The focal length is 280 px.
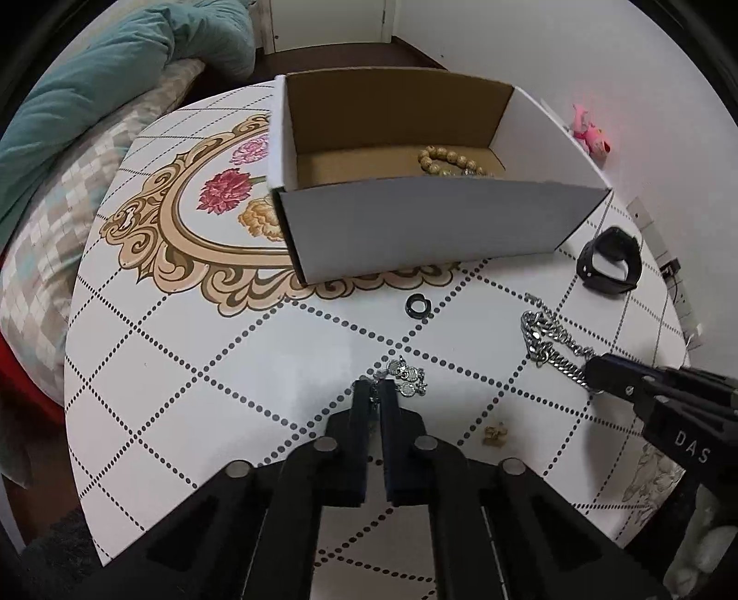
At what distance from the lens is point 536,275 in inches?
6.39

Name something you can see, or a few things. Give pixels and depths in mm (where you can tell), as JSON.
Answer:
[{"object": "open white cardboard box", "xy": [415, 231], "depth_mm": 123}, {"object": "wooden bead bracelet", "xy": [450, 164]}, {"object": "black ring", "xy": [418, 306]}, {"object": "small silver charm bracelet", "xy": [406, 376]}]

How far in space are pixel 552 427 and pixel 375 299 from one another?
0.12 m

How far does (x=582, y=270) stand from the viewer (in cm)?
16.2

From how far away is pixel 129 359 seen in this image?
123mm

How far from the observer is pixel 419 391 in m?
0.13

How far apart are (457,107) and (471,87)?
21mm

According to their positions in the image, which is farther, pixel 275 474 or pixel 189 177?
pixel 189 177

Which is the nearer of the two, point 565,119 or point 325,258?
point 325,258

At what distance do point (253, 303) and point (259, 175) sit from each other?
10.3cm

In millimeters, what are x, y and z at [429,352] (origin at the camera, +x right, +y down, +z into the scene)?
(29, 19, 139)

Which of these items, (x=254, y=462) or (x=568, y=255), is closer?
(x=254, y=462)

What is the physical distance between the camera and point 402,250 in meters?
0.14

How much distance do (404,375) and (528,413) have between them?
0.241ft

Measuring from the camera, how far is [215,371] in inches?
5.01

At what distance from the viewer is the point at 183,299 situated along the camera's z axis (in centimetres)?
14.0

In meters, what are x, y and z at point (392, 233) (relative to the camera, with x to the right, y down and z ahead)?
(0.009, -0.035, 0.121)

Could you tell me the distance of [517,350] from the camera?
0.469 feet
